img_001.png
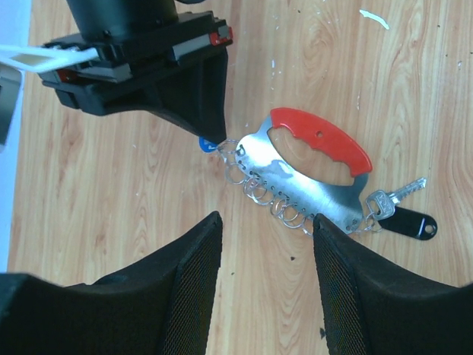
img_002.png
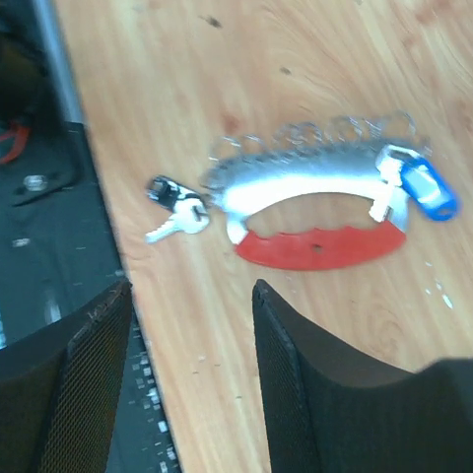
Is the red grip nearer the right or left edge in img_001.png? right
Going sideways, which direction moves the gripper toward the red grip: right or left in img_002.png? right
